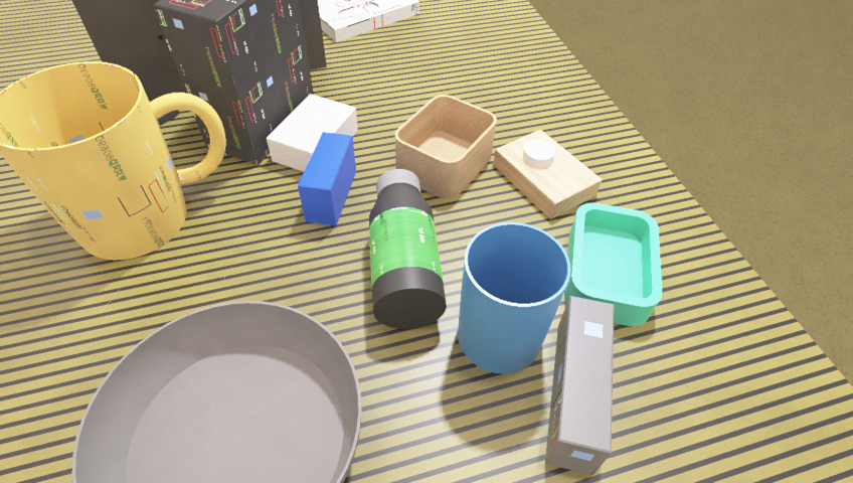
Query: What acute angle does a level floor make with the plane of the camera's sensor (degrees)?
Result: Approximately 40°.
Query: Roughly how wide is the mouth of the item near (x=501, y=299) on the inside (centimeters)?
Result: Approximately 5.0 centimeters.
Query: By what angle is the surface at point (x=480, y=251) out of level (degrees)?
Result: Approximately 90°.
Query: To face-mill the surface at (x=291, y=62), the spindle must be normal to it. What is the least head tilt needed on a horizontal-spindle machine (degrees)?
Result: Approximately 0°.
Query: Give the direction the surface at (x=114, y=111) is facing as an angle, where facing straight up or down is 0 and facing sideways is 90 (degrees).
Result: Approximately 88°.
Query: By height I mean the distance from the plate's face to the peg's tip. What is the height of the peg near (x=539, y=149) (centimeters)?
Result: Approximately 0.8 centimeters.
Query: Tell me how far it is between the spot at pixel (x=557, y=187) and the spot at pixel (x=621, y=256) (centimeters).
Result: Approximately 6.5 centimeters.
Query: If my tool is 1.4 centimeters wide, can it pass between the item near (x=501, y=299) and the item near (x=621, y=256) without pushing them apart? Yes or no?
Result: Yes.
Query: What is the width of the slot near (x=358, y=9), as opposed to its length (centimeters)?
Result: Approximately 2.1 centimeters.
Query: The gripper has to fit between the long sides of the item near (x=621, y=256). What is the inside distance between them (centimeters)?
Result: Approximately 4.2 centimeters.
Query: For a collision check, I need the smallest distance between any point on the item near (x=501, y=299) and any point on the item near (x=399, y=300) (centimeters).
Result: Approximately 0.8 centimeters.
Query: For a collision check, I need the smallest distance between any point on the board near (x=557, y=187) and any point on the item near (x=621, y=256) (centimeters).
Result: Approximately 1.5 centimeters.
